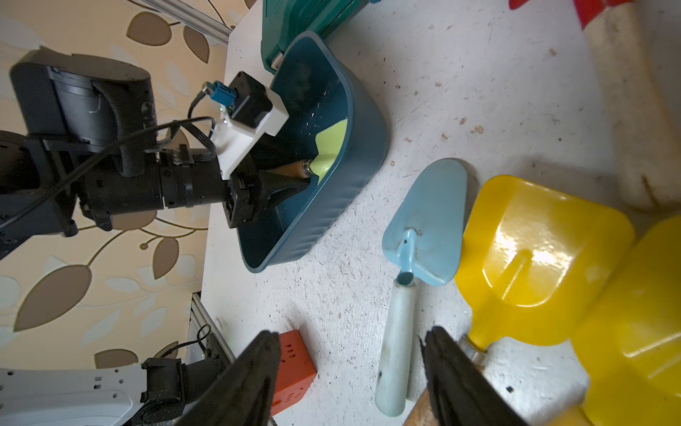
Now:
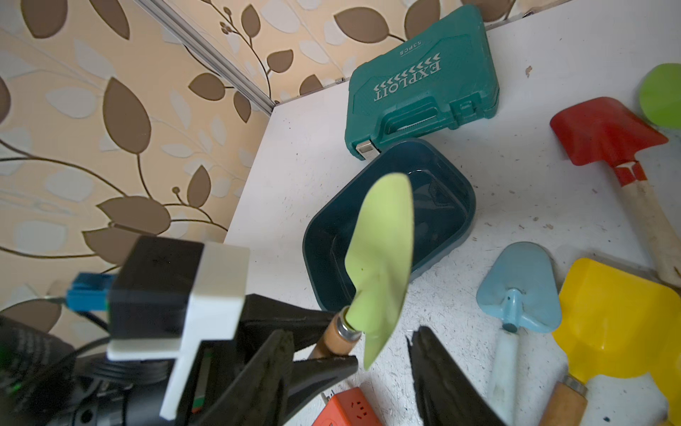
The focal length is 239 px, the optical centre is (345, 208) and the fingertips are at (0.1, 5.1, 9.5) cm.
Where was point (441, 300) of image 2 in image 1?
[358, 243]
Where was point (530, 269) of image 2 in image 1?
[439, 199]
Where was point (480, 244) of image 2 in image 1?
[398, 169]
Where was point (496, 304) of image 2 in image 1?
[393, 248]
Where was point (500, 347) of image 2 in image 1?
[392, 301]
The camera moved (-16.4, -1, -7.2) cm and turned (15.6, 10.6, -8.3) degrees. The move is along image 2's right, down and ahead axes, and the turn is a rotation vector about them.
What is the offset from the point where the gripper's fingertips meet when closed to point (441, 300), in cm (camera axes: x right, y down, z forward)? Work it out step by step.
Match in image 1: (358, 243)
Lens distortion: small
With the camera's turn undone = (358, 243) rotated by (-15.6, -10.6, 8.3) degrees = (302, 313)
Parallax in x = 302 − 441 = -139 px
Pixels from centre = 302 − 345 = -43 px
Depth = (focal length × move right − pixels from centre × move ahead) / parallax = (239 × (-16.4) − (-43) × (-7.2)) / (-139) = (-3919.6 − 309.6) / (-139) = -4229.2 / (-139) = 30.4 cm
Right of the camera ≈ 12.2 cm
Down from the camera ≈ 11.0 cm
From the fingertips = (right, down, depth) − fingertips = (12.2, 11.0, 30.4) − (0.1, 5.1, 9.5) = (12.1, 5.9, 20.9) cm
Between the fingers? no
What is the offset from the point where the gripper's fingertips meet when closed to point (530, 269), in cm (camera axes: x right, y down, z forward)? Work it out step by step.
Match in image 1: (439, 199)
Lens distortion: small
With the camera's turn undone = (439, 199) rotated by (-15.6, -10.6, 8.3) degrees = (389, 274)
Parallax in x = 389 − 530 = -141 px
Pixels from centre = 389 − 345 = 44 px
Depth = (focal length × move right − pixels from centre × move ahead) / parallax = (239 × (-16.4) − 44 × (-7.2)) / (-141) = (-3919.6 − (-316.8)) / (-141) = -3602.8 / (-141) = 25.6 cm
Right of the camera ≈ 19.9 cm
Down from the camera ≈ 6.1 cm
From the fingertips = (right, down, depth) − fingertips = (19.9, 6.1, 25.6) − (0.1, 5.1, 9.5) = (19.8, 1.0, 16.1) cm
Between the fingers? no
